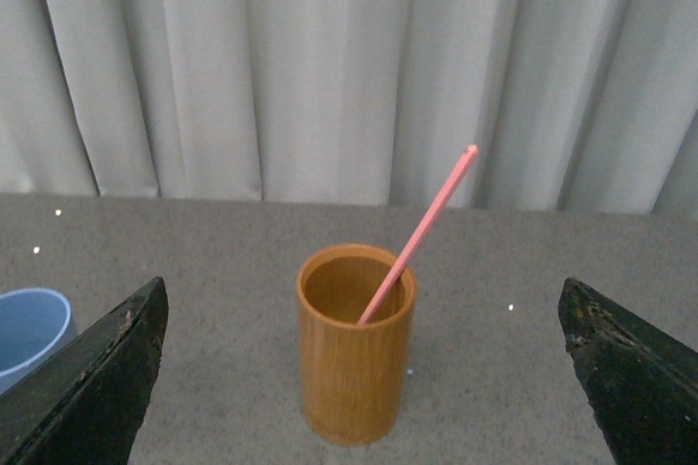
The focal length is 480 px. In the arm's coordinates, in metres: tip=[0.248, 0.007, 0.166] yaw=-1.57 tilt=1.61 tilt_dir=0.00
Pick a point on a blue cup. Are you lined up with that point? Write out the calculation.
Blue cup: pixel (4, 338)
Where the gripper would land if lowered straight down: below the picture
Error right in the picture: about -0.243 m
Error up in the picture: about 0.176 m
Picture right, in the arm's axes = (cos(yaw), sin(yaw)) = (cos(-1.57), sin(-1.57)) = (0.001, -1.000)
Picture up, in the arm's axes = (-sin(yaw), cos(yaw)) = (1.000, 0.001)
Move = error right * picture right + error up * picture up = -0.243 * (0.001, -1.000) + 0.176 * (1.000, 0.001) = (0.176, 0.243) m
Goal = tip + move = (0.248, 0.007) + (0.176, 0.243) = (0.424, 0.250) m
Length of the move = sqrt(0.176^2 + 0.243^2) = 0.300 m
Lined up (within 0.02 m)? 0.300 >= 0.02, so no
